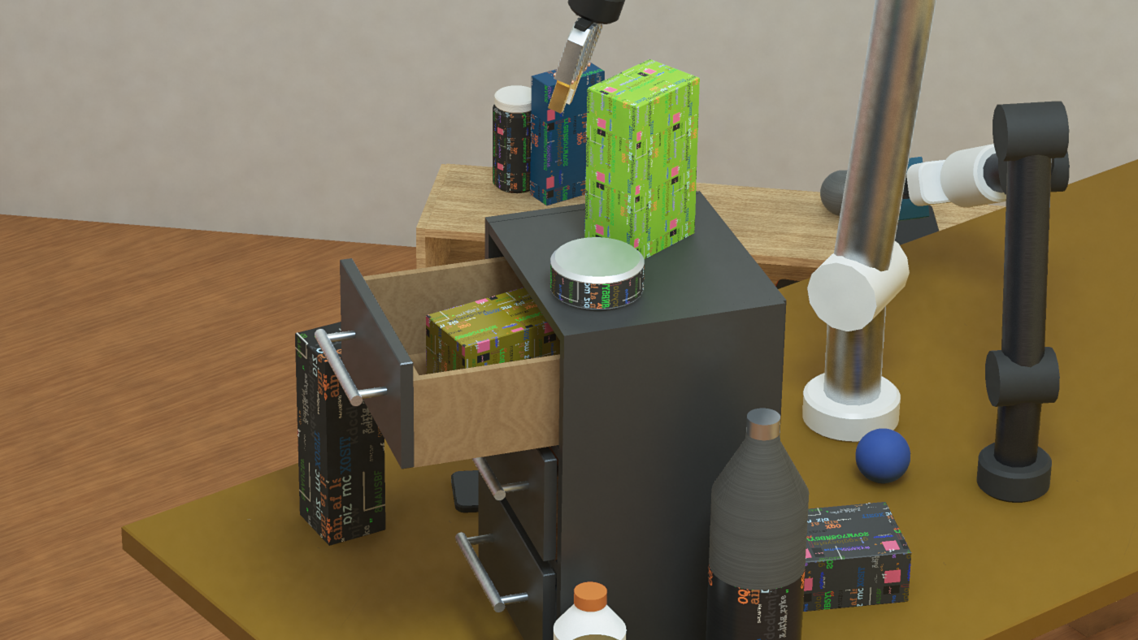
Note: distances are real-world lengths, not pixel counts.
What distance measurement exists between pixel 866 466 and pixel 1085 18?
2.215 meters

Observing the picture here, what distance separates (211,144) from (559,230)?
278.5cm

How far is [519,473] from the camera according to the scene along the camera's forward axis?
3.361 meters

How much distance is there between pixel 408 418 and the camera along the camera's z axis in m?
3.205

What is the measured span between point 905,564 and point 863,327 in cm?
33.4

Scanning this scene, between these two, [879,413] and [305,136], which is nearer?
[879,413]

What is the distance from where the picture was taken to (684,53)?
588.0 cm

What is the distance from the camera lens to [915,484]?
371.5cm

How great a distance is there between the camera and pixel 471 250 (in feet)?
16.254

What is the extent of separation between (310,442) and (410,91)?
2461 millimetres

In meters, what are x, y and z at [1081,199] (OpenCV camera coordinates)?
(0.610, -0.144, 4.291)

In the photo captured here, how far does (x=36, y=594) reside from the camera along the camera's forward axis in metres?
5.171

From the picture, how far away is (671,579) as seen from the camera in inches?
132.27

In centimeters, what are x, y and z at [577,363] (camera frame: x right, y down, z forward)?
(0.8, 3.9, 321.3)

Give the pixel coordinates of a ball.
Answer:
[883,456]

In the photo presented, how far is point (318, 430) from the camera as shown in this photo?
355.1 cm

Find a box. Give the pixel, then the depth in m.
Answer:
(642, 157), 3.268 m

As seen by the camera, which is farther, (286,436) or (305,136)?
(305,136)

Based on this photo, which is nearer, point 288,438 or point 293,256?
point 288,438
